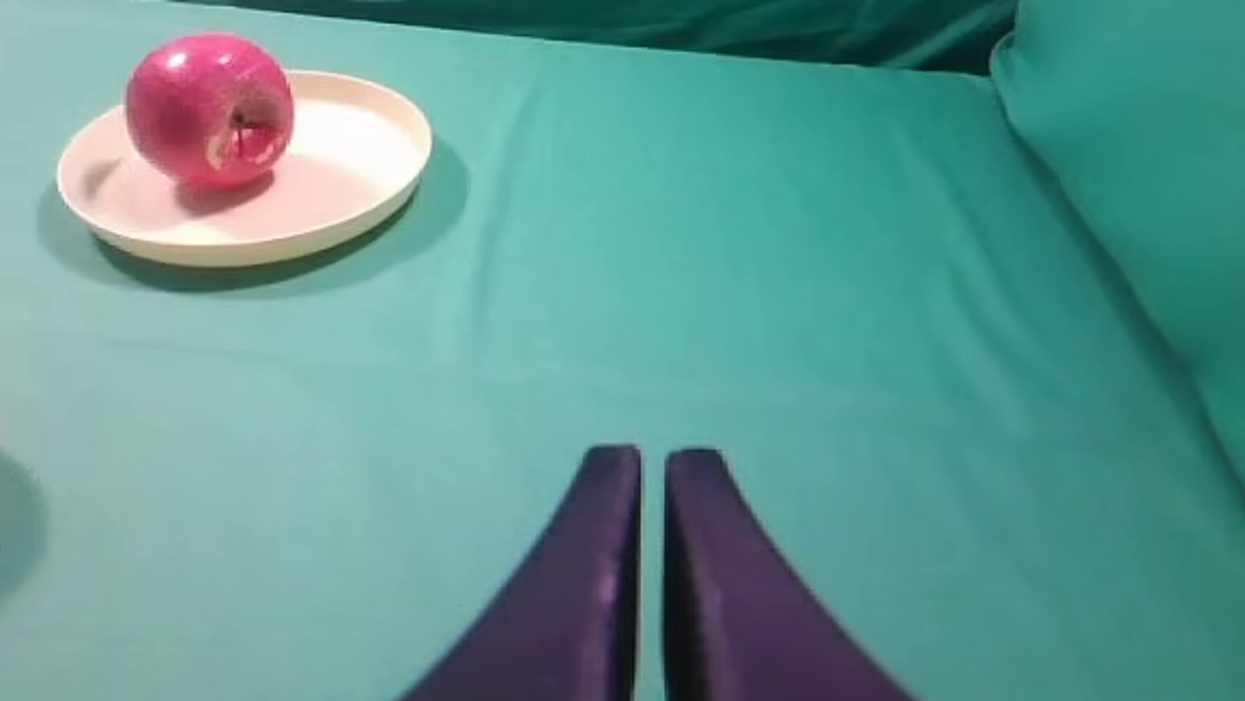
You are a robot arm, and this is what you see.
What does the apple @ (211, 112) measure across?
3.2 in

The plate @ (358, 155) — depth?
23.8 in

